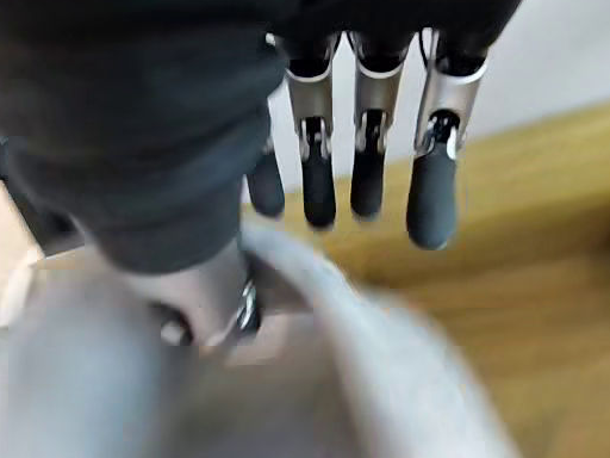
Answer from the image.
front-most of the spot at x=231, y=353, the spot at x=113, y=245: spot at x=113, y=245
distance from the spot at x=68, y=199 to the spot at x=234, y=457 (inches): 3
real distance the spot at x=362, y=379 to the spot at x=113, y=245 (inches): 3
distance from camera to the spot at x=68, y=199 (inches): 3
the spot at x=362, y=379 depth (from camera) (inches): 4
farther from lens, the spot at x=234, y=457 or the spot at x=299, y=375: spot at x=299, y=375
